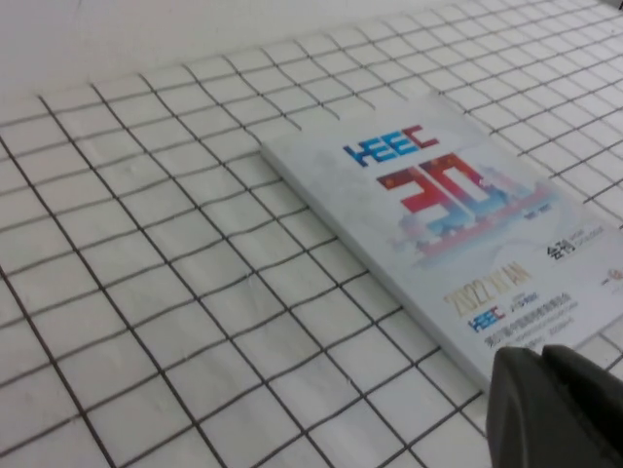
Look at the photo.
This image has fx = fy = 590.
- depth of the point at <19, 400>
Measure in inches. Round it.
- Somewhere near 14 inches.
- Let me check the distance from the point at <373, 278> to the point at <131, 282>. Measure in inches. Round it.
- Somewhere around 7 inches.
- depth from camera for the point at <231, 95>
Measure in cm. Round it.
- It's about 63 centimeters away.
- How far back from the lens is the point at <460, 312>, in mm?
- 451 millimeters, roughly.
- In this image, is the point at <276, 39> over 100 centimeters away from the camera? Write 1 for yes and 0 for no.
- 0
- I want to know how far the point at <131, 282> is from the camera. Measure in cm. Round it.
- Looks like 43 centimeters.
